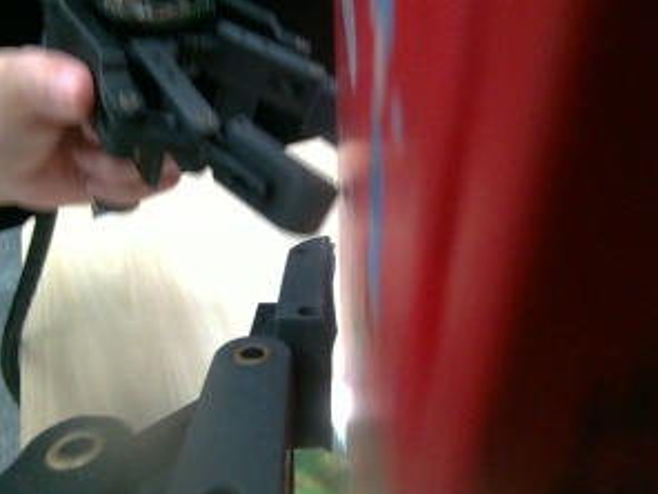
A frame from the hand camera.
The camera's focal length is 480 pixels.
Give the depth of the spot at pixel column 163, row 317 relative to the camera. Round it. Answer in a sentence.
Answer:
That's 0.34 metres.
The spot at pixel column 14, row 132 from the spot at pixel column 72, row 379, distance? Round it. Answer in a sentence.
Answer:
The distance is about 0.17 metres.
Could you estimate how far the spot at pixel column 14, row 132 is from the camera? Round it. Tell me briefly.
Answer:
Estimated at 0.20 metres.
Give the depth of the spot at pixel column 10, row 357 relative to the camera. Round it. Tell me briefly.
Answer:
Somewhere near 0.32 metres.
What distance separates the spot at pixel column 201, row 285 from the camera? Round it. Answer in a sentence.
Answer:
It's about 0.36 metres away.
